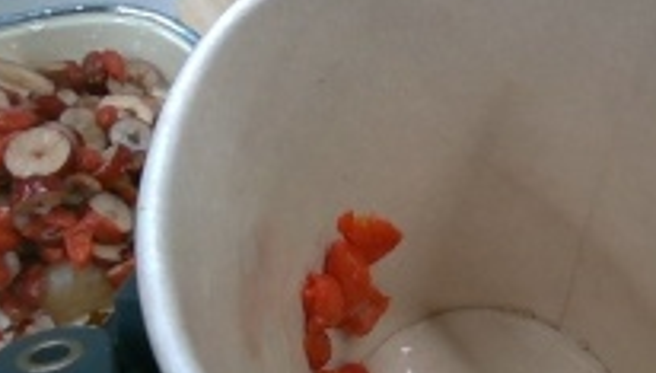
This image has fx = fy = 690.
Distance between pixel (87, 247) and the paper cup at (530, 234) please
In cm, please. Estimated: 12.0cm.
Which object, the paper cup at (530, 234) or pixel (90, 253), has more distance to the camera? Pixel (90, 253) is deeper.
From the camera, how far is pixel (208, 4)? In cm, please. That's 46.5cm.
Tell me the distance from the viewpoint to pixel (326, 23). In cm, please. I'd say 9.9cm.
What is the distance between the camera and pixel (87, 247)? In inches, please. Approximately 7.8in.
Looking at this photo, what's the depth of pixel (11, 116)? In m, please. Somewhere near 0.208m.
